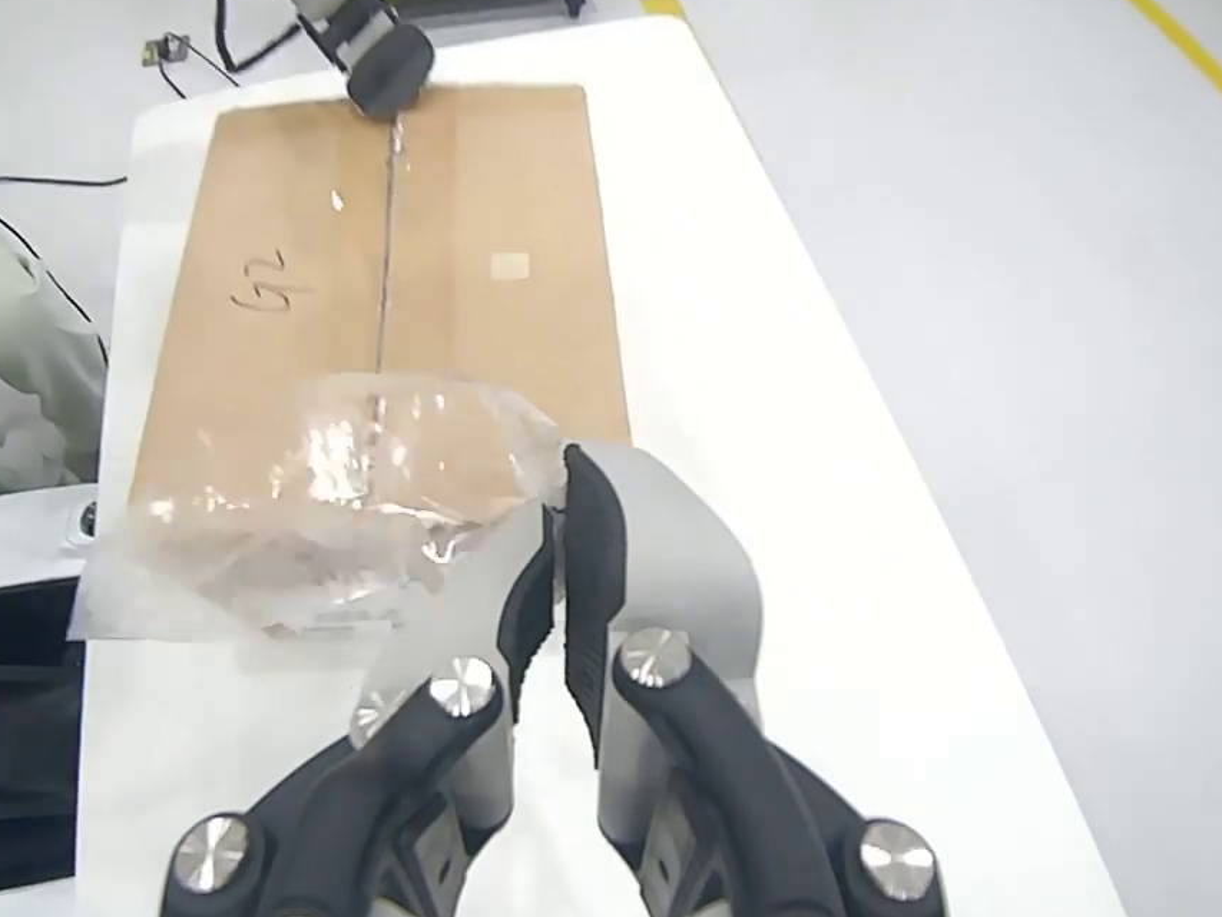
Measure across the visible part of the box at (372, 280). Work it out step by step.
True span ≈ 24.0 cm
Edge pixels: (171, 304), (606, 254)
Span in the image = sqrt((606 - 171)^2 + (304 - 254)^2) = 438 px
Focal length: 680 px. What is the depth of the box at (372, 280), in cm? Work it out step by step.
Distance from the camera = focal length * true span / span in the image = 680 * 24.0 / 438 = 37.3 cm
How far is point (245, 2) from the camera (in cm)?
166.2
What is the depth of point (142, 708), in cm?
43.6
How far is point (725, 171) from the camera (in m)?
0.61
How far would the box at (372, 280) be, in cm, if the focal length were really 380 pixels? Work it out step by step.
Distance from the camera = focal length * true span / span in the image = 380 * 24.0 / 438 = 20.8 cm
